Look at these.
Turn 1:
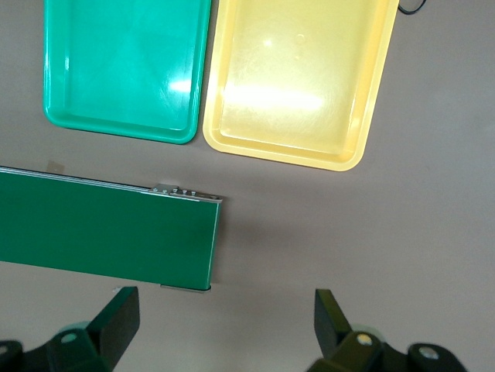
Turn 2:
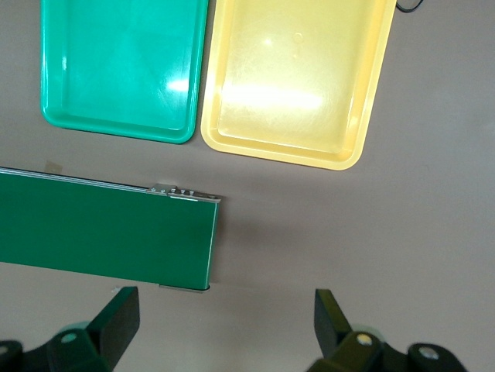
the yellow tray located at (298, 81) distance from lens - 490 mm.
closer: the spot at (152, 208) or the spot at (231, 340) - The spot at (152, 208).
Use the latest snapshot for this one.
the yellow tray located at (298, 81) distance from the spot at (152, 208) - 310 mm.
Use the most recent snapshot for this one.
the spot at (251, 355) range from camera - 595 mm.
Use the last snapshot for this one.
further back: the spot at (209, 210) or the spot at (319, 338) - The spot at (209, 210).
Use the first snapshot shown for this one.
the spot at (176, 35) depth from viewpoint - 480 mm.
